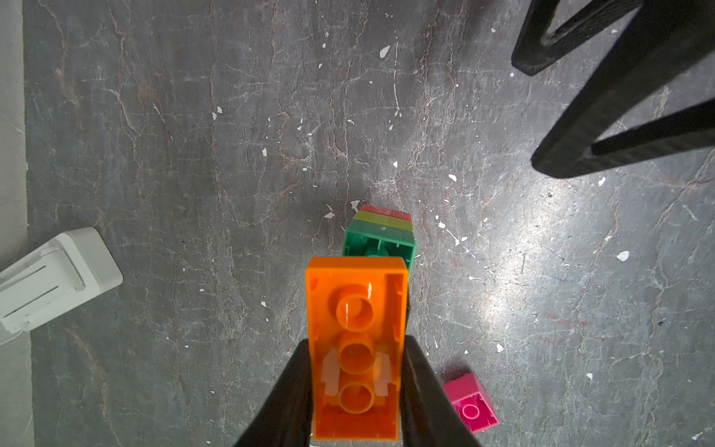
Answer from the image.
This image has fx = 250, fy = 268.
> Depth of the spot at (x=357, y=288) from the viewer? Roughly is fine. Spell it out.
seventy-nine millimetres
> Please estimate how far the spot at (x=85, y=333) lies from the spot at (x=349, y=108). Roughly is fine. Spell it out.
four hundred one millimetres
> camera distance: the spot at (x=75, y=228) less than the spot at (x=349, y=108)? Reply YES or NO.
NO
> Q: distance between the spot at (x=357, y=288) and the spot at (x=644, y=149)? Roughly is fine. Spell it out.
ninety-six millimetres
